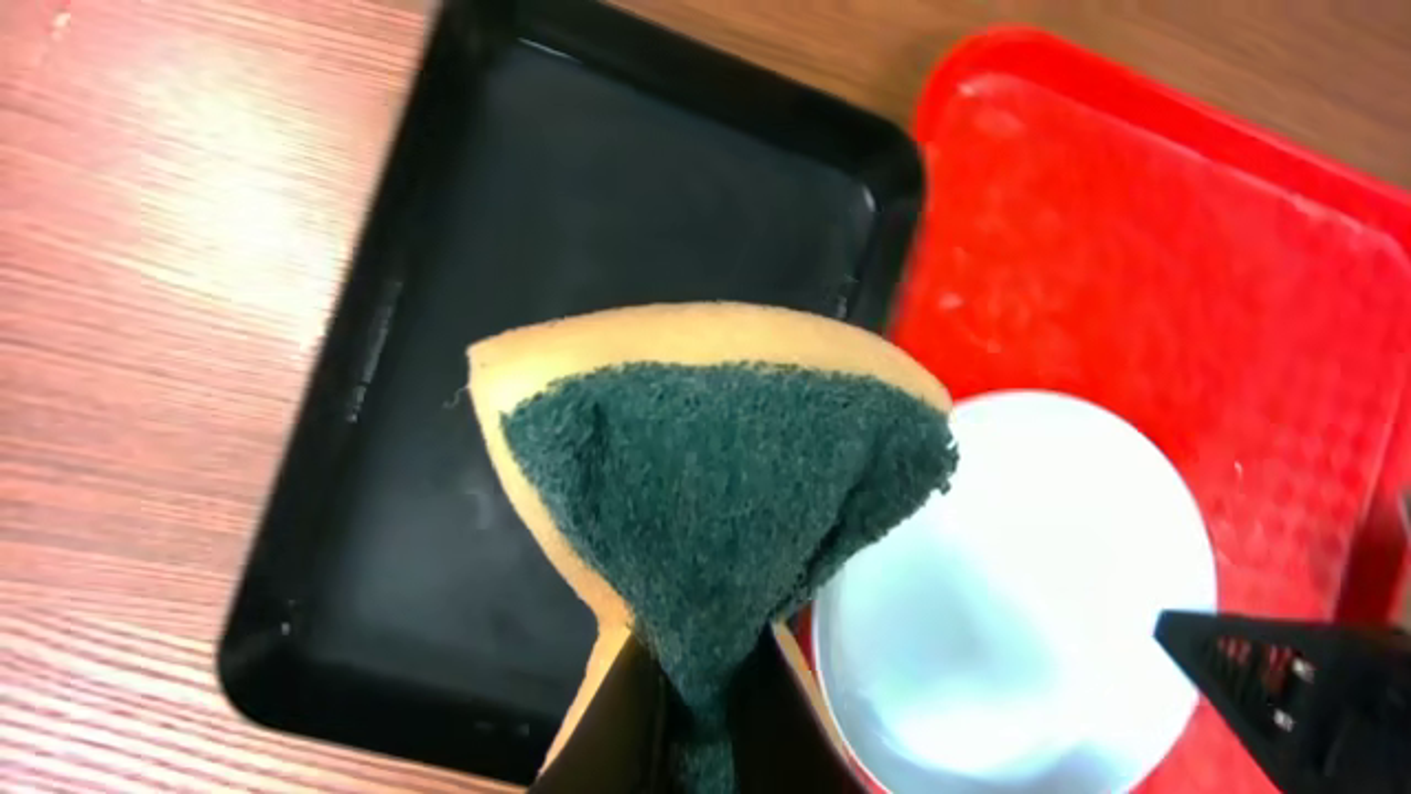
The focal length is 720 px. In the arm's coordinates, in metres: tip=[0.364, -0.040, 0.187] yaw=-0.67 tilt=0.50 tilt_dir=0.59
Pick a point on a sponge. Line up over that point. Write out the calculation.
Sponge: pixel (717, 475)
Spot straight below the gripper: (699, 651)
Offset right in the image ≈ -0.002 m
Offset up in the image ≈ 0.025 m
Image right, in the arm's axes = (cos(yaw), sin(yaw)) = (cos(-0.67), sin(-0.67)) = (0.784, -0.621)
Image up, in the arm's axes = (-sin(yaw), cos(yaw)) = (0.621, 0.784)
Move = offset right × image right + offset up × image up = -0.002 × (0.784, -0.621) + 0.025 × (0.621, 0.784) = (0.014, 0.021) m
New position = tip + move = (0.364, -0.040) + (0.014, 0.021) = (0.378, -0.019) m
Length of the move = √(0.014² + 0.021²) = 0.025 m
Already lined up (within 0.02 m)? 0.025 ≥ 0.02, so no
